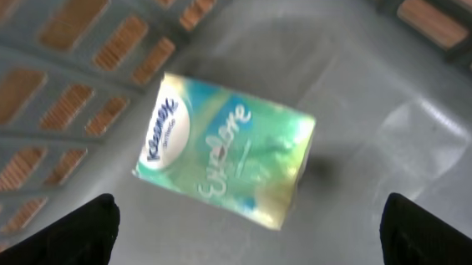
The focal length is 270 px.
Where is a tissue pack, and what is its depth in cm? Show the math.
Pixel: (225, 160)
Opposite edges: (149, 127), (302, 175)
Apparent span = √((302 - 149)² + (175 - 127)²) = 160 px
Actual span ≈ 7.1 cm
Depth = focal length × actual span / apparent span = 270 × 7.1 / 160 = 12.0 cm
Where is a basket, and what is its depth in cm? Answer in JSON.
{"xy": [383, 73], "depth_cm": 13.0}
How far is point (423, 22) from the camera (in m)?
0.10
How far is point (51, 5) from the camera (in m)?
0.08
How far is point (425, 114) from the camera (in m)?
0.12
